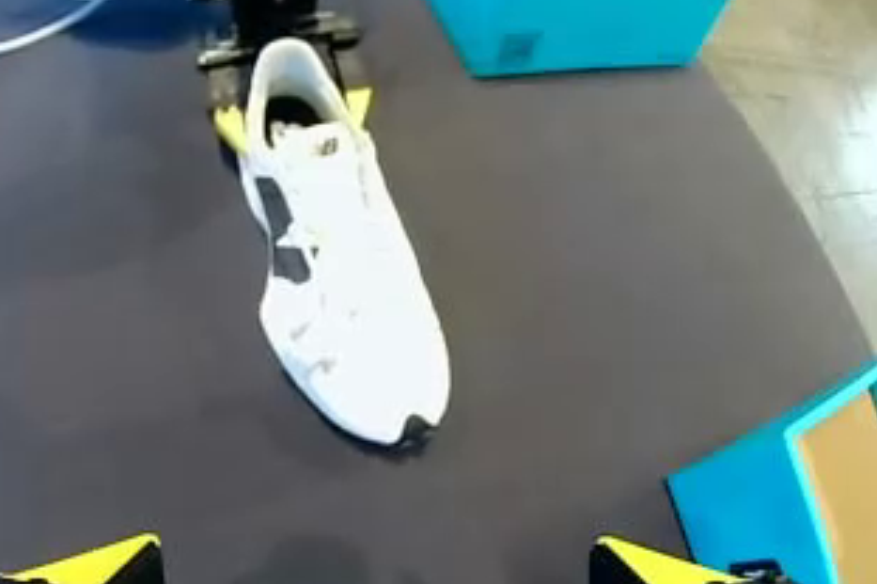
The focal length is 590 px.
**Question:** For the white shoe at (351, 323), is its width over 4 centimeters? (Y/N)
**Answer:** Y

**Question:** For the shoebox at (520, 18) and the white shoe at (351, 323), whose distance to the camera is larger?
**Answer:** The shoebox

